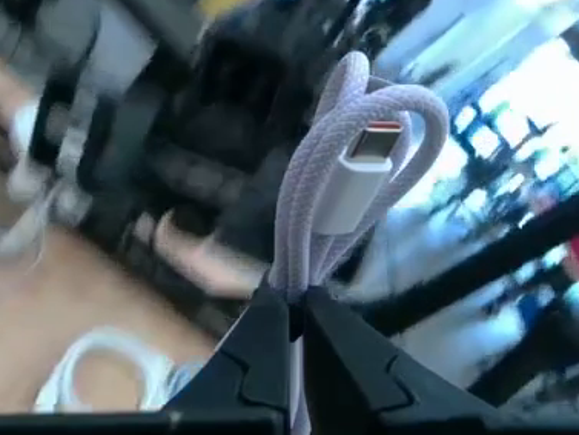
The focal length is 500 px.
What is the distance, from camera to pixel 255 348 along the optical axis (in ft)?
0.250

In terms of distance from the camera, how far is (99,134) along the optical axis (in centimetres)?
24.7

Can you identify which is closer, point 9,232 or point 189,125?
point 189,125

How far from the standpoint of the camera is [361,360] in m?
0.073

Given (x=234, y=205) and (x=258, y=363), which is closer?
(x=258, y=363)

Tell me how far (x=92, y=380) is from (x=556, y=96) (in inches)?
149.91

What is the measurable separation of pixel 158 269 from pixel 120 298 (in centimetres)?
7.7

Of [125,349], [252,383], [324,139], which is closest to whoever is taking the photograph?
[252,383]

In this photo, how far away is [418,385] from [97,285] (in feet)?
1.953

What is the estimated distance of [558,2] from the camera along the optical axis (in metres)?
3.474

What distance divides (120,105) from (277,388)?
0.217 metres

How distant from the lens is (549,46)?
354.6cm

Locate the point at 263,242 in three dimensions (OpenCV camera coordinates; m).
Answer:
(-0.015, 0.013, 0.264)

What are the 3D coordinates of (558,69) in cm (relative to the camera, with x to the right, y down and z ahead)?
(182.3, -100.8, 355.6)

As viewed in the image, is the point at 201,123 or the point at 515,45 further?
the point at 515,45

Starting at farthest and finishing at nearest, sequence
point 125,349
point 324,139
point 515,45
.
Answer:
point 515,45 > point 125,349 > point 324,139

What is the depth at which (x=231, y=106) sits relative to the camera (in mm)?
249

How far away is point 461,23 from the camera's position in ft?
11.971

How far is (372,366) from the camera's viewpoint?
0.071 m

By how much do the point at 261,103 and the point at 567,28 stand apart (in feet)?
12.876

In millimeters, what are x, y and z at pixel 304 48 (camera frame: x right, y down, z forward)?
(7, -83, 245)

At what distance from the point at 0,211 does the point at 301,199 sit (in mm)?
535

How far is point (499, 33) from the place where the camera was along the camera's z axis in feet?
11.760
